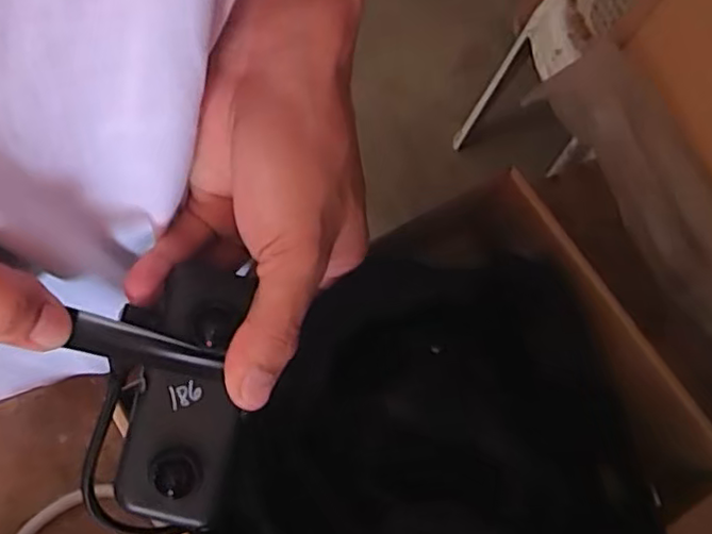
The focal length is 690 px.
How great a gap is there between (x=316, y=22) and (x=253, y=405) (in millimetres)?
143

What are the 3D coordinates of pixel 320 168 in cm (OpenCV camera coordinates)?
(-1.4, -3.5, 25.2)

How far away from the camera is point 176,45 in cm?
21.5

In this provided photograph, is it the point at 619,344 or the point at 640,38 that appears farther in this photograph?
the point at 640,38

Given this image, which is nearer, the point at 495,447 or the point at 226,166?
the point at 226,166

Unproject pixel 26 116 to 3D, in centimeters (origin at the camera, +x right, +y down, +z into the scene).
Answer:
(-10.9, -5.0, 21.9)

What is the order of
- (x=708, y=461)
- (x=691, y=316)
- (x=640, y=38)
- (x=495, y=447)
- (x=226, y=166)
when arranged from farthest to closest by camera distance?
(x=640, y=38) > (x=691, y=316) > (x=708, y=461) > (x=495, y=447) > (x=226, y=166)

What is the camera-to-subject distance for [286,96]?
0.820ft

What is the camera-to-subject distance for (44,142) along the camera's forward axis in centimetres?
23.0

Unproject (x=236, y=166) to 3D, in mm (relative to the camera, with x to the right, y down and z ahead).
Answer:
(-45, -37, 256)

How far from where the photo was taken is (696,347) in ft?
1.48

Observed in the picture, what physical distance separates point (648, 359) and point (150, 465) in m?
0.28

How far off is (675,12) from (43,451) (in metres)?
0.49

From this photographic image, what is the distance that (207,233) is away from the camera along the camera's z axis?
11.65 inches

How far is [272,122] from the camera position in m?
0.25

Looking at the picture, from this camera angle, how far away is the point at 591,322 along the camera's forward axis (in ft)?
1.35

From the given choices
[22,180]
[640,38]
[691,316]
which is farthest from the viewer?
[640,38]

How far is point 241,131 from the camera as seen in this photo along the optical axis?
0.25m

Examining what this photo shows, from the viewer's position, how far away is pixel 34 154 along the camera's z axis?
0.23 m

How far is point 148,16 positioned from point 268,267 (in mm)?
95

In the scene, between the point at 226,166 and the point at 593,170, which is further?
the point at 593,170

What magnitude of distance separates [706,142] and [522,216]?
0.16 meters
